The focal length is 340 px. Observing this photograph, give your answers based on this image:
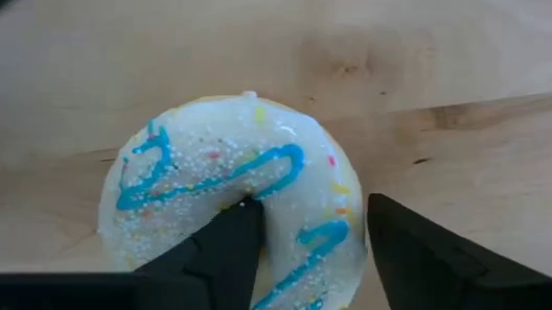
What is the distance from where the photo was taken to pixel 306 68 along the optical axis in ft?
0.347

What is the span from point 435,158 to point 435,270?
1.92 inches

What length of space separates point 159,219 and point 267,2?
71 mm

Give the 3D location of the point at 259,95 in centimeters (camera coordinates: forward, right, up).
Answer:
(11.1, -0.5, 1.9)

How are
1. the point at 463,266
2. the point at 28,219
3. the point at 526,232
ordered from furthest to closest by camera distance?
1. the point at 28,219
2. the point at 526,232
3. the point at 463,266

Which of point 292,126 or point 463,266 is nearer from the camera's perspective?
point 463,266

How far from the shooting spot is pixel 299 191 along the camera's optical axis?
0.277 feet

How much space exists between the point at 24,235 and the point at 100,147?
59 millimetres

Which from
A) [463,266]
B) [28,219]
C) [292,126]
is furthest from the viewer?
[28,219]

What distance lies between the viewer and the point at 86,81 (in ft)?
0.397

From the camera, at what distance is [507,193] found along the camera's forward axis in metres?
0.105

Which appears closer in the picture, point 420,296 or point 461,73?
point 420,296

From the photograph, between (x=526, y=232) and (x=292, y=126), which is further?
(x=526, y=232)

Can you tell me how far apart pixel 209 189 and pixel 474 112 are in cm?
8.1

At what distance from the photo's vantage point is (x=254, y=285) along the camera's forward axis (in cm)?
9.5

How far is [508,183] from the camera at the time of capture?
0.340 ft

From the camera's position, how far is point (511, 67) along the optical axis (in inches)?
3.73

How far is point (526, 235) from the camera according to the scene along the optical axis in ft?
0.351

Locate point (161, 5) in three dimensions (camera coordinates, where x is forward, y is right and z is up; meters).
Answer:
(0.109, -0.037, 0.048)

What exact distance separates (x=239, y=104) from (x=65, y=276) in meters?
0.058

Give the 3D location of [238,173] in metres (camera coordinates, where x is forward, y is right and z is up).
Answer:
(0.085, -0.009, -0.005)

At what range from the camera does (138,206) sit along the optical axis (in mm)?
93
